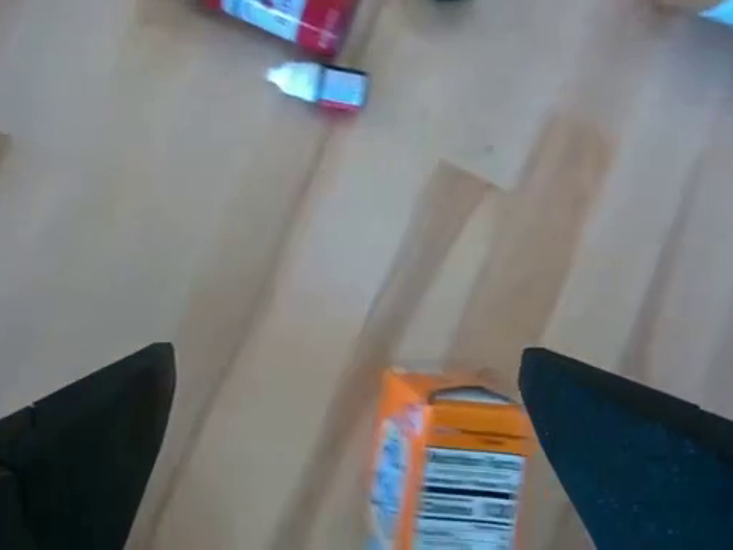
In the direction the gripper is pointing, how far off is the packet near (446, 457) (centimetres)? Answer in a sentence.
The remaining forward travel before the fingers are even with the packet near (446, 457) is 4.6 centimetres.
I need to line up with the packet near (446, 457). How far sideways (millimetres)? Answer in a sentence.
Seen from the wrist camera, the packet near (446, 457) is offset from the fingertips by 40 millimetres right.
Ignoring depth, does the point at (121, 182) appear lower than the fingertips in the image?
No.
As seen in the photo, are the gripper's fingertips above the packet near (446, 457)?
Yes.
